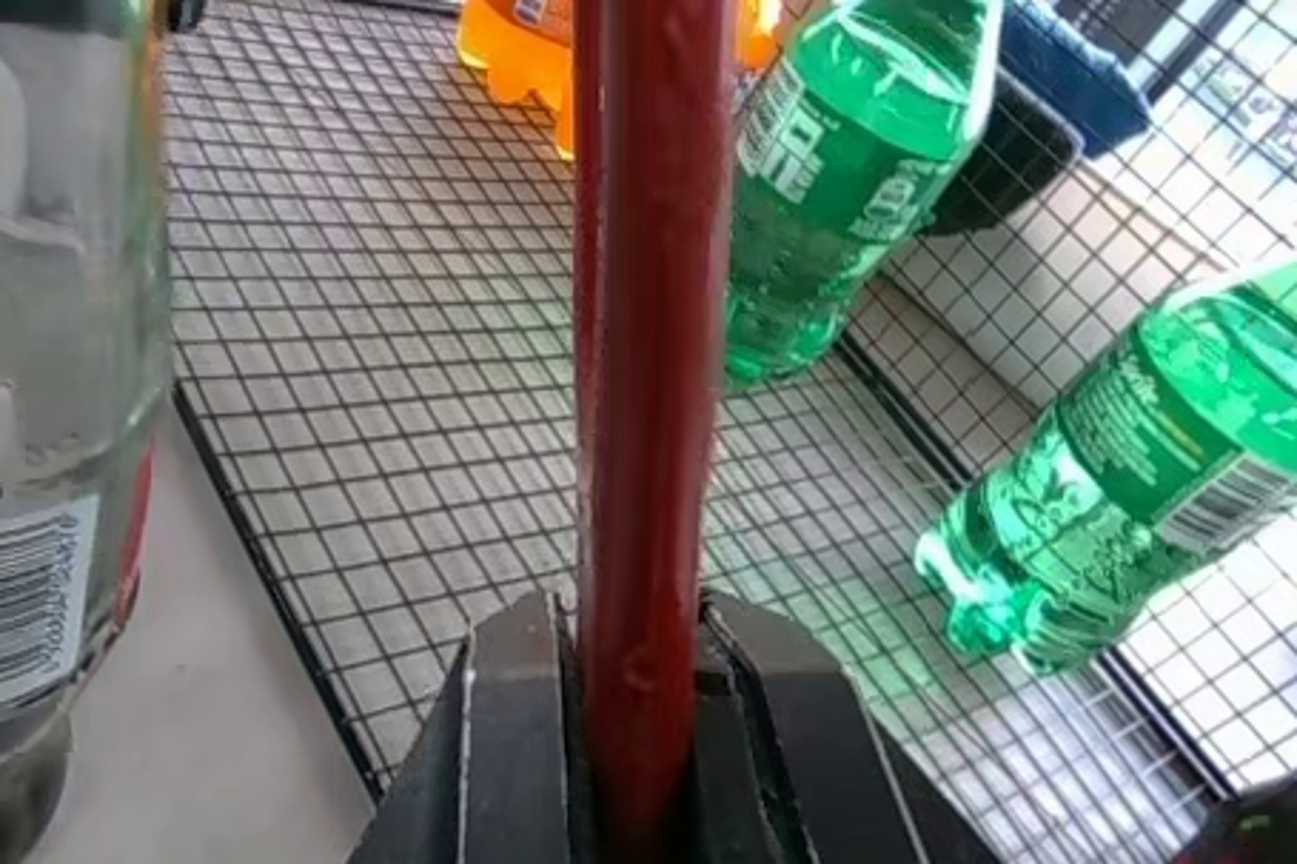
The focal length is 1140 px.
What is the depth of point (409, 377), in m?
0.301
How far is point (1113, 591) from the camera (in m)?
0.286
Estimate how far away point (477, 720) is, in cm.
7.2
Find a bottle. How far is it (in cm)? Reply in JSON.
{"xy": [867, 112], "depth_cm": 28.3}
